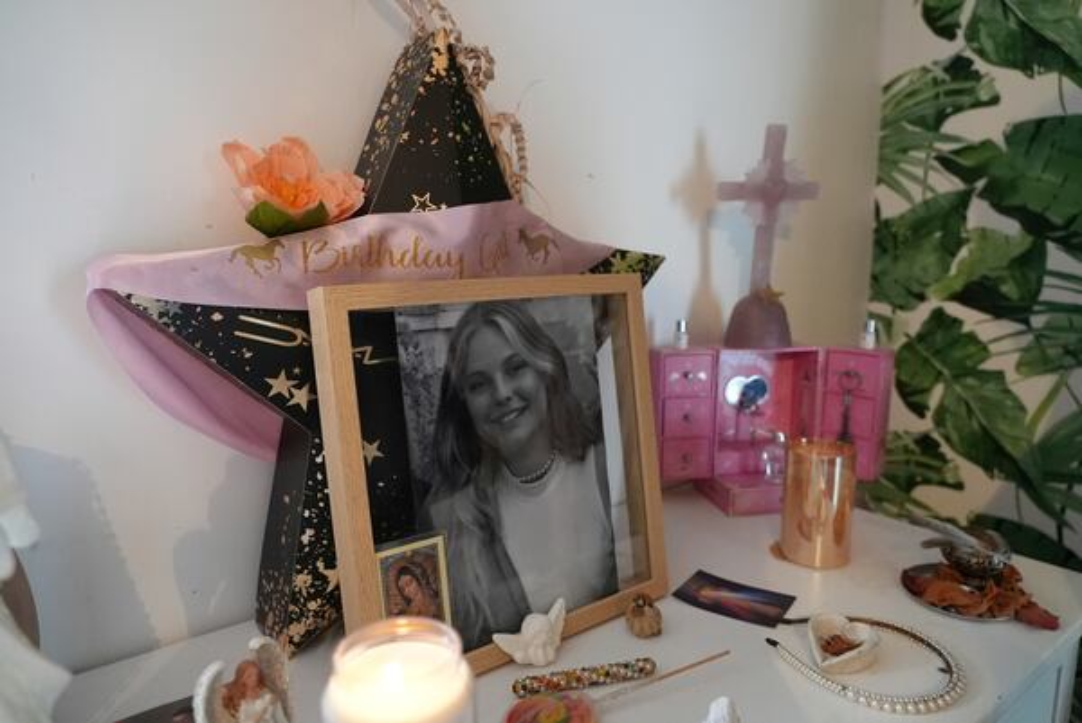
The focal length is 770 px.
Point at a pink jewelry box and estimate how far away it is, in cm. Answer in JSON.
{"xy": [760, 408], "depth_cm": 77.3}
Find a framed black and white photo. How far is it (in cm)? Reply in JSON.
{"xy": [493, 448], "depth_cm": 50.1}
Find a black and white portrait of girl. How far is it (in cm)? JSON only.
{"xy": [509, 457], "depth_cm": 50.5}
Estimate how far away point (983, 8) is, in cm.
81.4
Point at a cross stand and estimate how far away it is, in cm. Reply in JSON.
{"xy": [767, 217], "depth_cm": 75.4}
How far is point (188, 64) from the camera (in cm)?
48.7
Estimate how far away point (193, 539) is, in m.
0.516
